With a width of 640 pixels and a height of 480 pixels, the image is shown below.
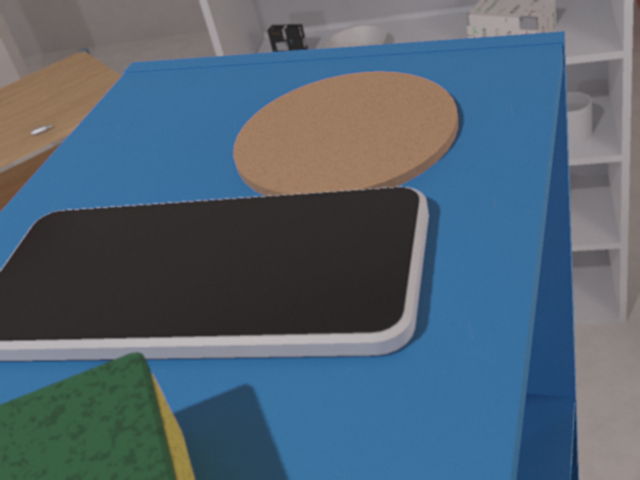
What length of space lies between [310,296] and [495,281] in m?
0.054

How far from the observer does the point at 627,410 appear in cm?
177.4

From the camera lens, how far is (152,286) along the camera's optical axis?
0.856 ft

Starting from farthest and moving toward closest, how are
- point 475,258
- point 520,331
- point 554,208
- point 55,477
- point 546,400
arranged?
point 546,400
point 554,208
point 475,258
point 520,331
point 55,477

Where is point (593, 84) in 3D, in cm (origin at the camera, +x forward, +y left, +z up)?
(187.5, -62.2, 35.4)

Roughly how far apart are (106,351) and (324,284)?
68mm

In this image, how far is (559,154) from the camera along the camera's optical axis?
0.379 m

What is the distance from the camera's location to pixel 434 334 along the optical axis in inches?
9.06

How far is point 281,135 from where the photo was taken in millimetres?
326

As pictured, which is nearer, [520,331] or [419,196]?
[520,331]

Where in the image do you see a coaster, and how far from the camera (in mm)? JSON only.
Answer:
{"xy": [347, 134], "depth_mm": 316}

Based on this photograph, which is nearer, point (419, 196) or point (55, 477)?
point (55, 477)

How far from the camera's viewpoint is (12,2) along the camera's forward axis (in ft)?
13.125

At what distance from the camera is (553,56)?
33.8 cm

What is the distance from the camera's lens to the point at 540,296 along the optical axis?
0.438m

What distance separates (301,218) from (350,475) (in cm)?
9.8

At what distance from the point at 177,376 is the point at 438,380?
0.076 meters

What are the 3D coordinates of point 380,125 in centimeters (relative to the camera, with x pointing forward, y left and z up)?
(31.6, -2.3, 4.4)
